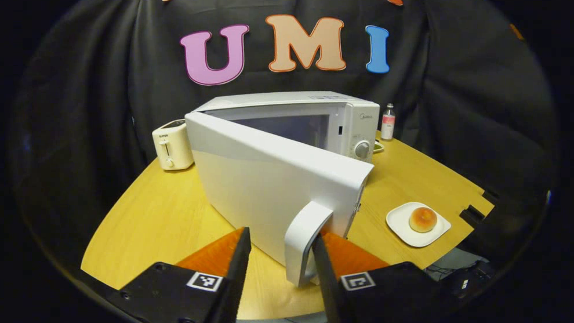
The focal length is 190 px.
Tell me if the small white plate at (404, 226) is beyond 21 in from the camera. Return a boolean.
false
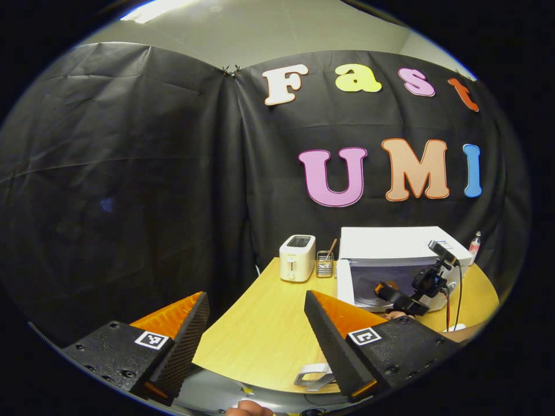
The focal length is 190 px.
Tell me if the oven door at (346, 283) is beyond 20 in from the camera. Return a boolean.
false
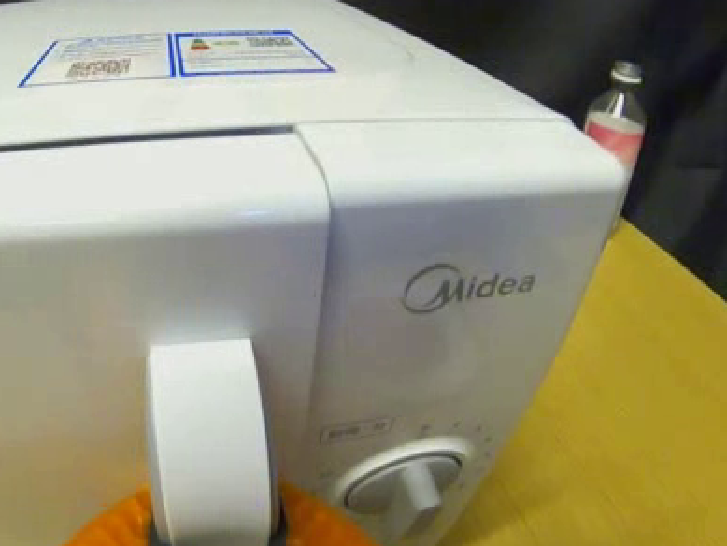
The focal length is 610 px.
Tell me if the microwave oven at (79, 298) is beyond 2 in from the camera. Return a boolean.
true
